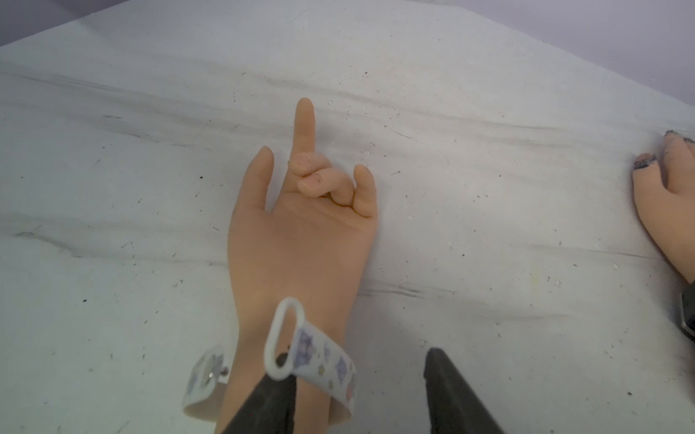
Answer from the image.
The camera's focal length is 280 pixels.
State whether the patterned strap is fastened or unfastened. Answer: Unfastened
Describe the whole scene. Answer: A model hand lies palm up on a pale, marbled surface, with a white patterned strap at its wrist and the dark tips of a gripper close by. Part of another hand with dark nails shows at the right edge, next to something black.
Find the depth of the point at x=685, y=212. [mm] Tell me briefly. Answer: Close to 202 millimetres.
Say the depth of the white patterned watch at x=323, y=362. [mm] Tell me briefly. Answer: About 95 millimetres from the camera.
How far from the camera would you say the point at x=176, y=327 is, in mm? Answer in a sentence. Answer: Its depth is about 176 millimetres.
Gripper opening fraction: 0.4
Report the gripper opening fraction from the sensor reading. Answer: 0.4
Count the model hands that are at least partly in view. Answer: There are two model hands in view.
